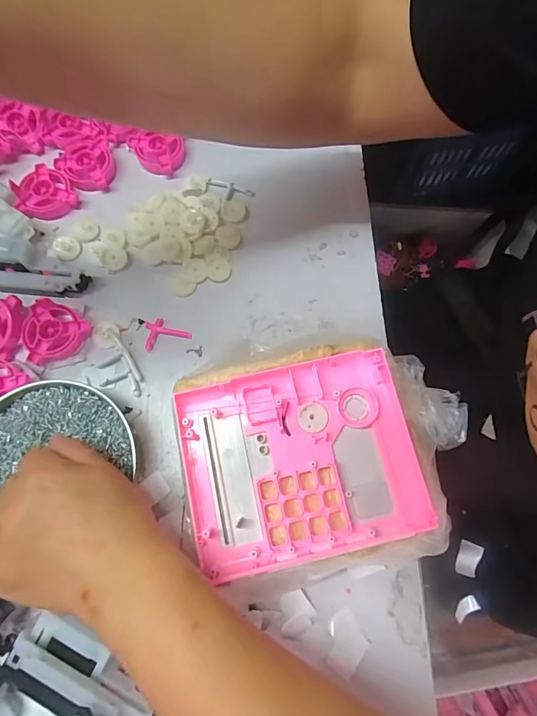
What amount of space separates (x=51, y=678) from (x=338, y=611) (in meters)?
0.189

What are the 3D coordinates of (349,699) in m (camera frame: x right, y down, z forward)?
(0.042, 0.177, 0.205)

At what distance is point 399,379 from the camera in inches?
11.99

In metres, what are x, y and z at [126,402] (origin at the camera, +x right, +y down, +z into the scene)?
(-0.120, 0.037, 0.336)

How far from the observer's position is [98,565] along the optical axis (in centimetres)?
21.5

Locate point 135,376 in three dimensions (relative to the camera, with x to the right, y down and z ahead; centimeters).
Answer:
(-11.3, 1.5, 34.0)

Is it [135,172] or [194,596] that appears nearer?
[194,596]

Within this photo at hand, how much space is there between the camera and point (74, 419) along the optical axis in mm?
317

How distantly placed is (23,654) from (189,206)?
0.362 m

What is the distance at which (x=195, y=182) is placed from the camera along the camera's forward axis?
386mm

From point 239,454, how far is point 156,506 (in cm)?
7.9

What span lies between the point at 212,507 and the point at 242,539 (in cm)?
3.1

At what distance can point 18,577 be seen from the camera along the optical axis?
226 millimetres

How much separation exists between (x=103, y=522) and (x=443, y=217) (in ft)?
3.354

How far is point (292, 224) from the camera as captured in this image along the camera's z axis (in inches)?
15.20

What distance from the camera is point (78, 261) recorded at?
37.3cm

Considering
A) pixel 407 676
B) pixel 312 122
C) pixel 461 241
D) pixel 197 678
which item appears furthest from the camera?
pixel 461 241

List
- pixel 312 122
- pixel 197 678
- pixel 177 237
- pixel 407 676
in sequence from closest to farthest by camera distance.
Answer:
pixel 197 678 → pixel 312 122 → pixel 407 676 → pixel 177 237

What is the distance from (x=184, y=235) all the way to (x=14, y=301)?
156 millimetres

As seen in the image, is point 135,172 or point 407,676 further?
point 135,172

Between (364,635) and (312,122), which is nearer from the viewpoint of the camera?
(312,122)

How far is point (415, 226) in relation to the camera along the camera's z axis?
99.3cm

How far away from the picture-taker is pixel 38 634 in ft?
0.855
